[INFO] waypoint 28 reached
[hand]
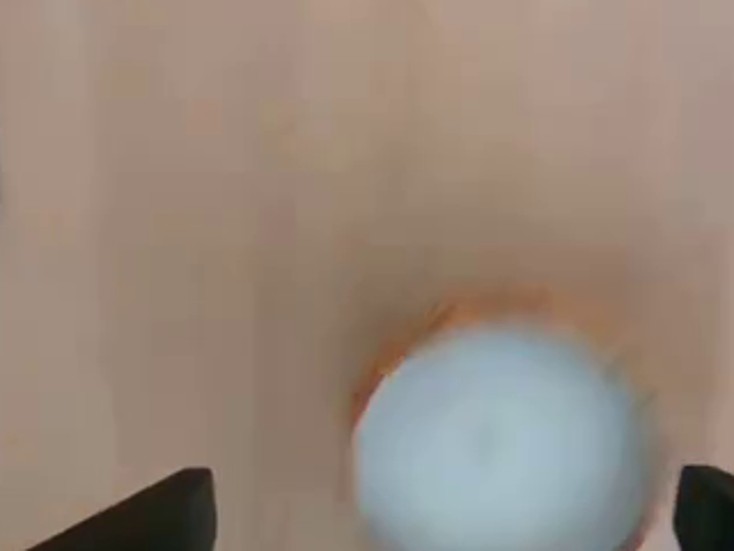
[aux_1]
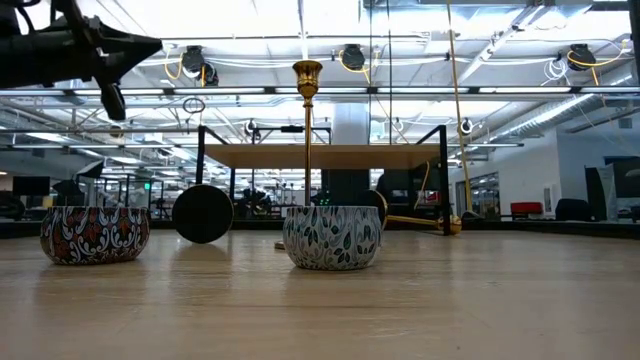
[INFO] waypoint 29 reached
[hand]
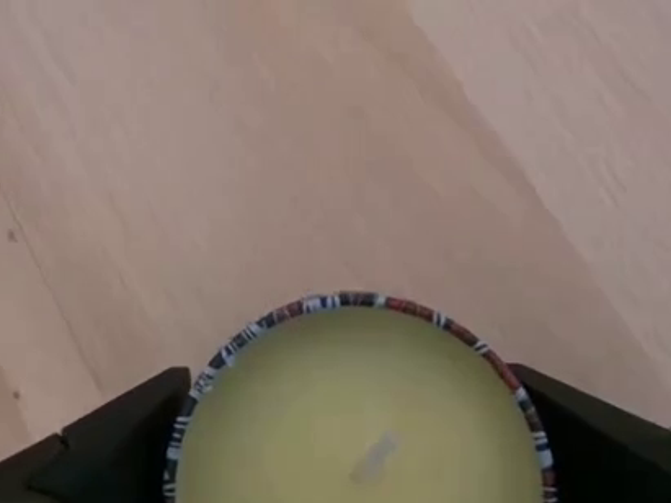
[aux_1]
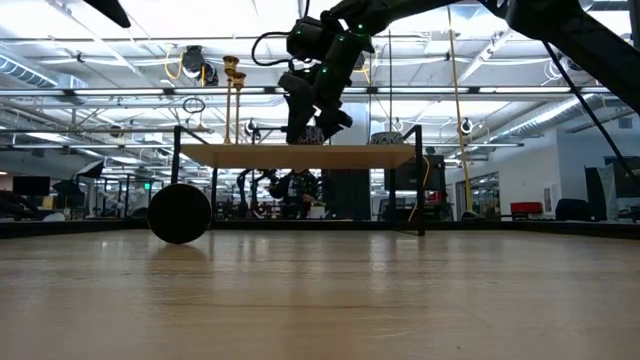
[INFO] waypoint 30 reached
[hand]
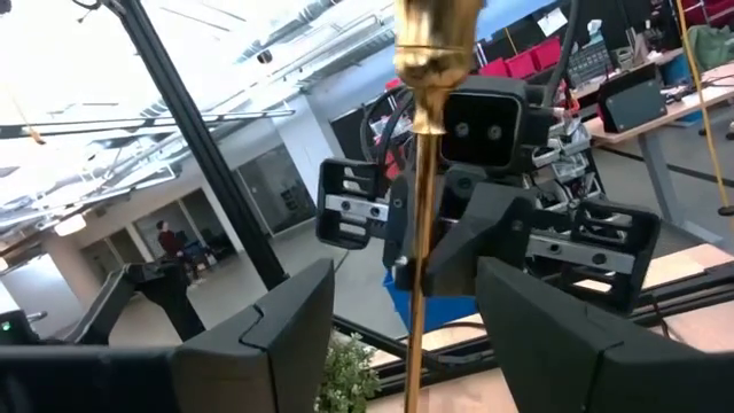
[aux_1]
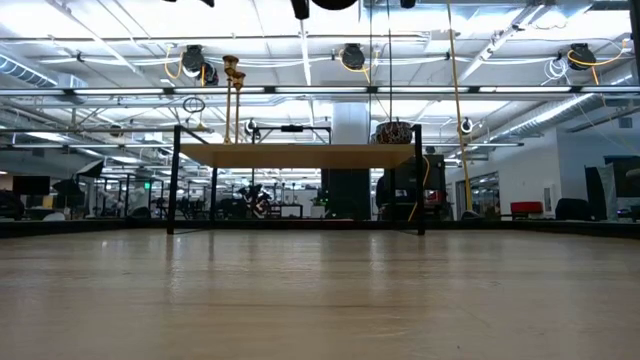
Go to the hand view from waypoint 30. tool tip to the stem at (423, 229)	1 in
